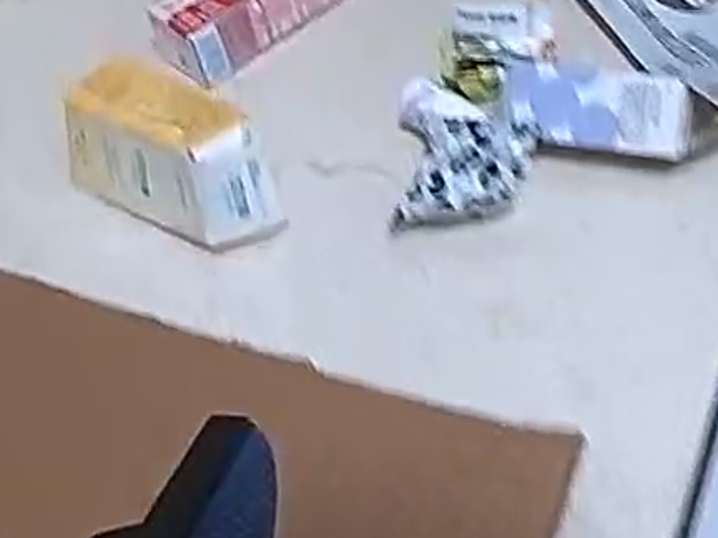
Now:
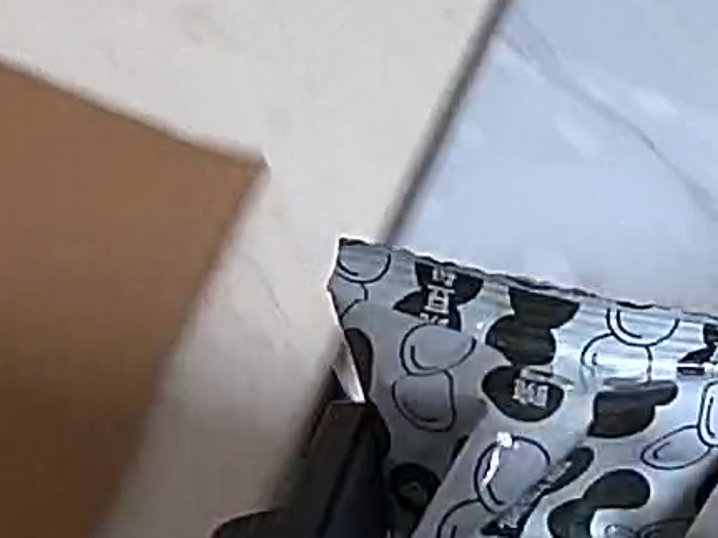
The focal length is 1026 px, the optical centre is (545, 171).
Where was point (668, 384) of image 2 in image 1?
moved
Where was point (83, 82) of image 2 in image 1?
[410, 384]
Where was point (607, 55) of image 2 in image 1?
out of view
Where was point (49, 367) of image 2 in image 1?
out of view
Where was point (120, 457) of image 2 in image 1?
out of view
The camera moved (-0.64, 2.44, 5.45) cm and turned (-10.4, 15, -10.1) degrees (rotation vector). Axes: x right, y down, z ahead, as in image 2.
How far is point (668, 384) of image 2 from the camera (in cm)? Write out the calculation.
Same point in image 1: it moved, so can't triangulate
Depth by eye ≈ 10.4 cm
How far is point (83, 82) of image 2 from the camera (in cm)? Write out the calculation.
Same point in image 1: (410, 384)
Lens distortion: too large to triangulate
Depth by eye ≈ 32.0 cm
